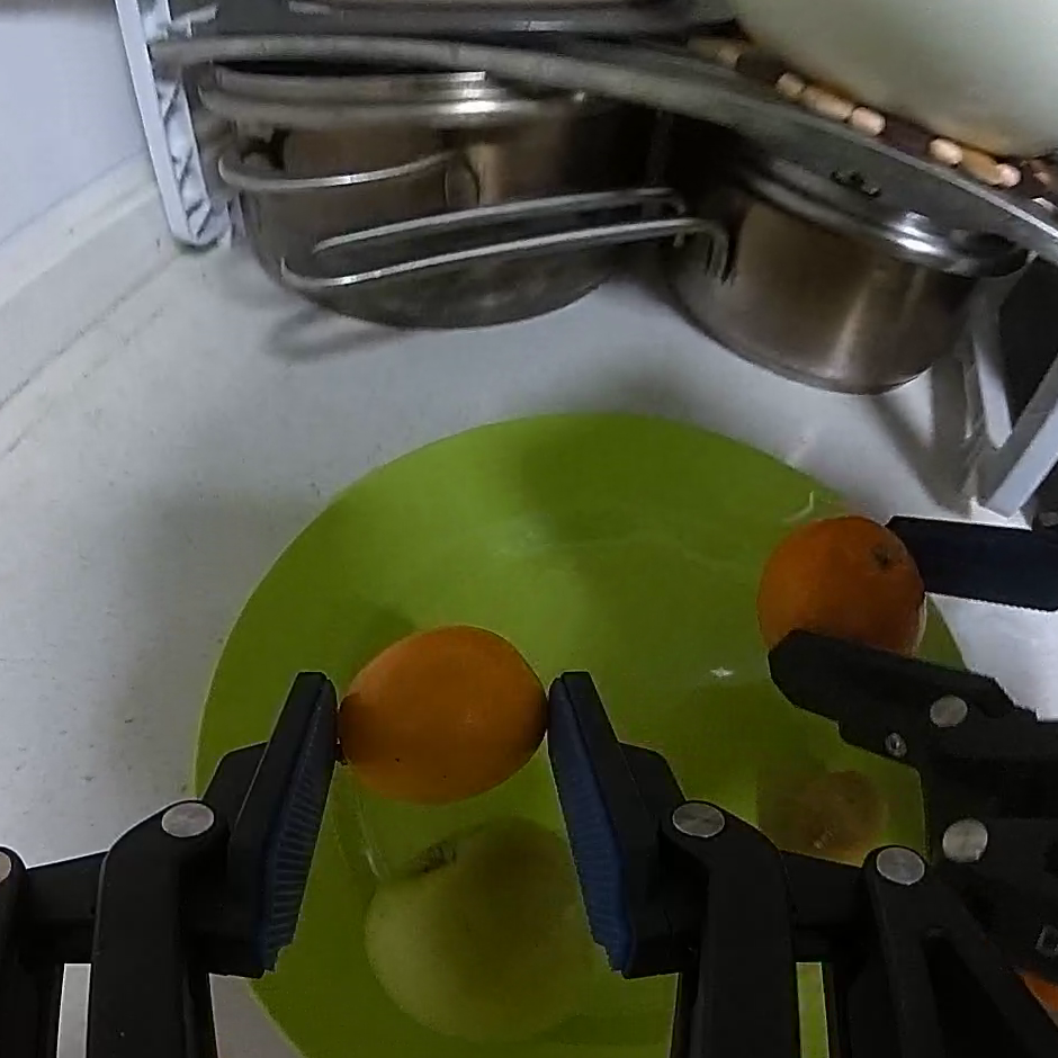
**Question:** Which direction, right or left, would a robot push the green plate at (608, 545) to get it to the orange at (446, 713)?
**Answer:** Left.

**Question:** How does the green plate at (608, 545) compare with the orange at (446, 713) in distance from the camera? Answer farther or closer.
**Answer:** Farther.

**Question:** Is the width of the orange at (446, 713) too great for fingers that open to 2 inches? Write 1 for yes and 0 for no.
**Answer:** 0

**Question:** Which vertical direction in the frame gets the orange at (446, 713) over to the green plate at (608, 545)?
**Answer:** Up.

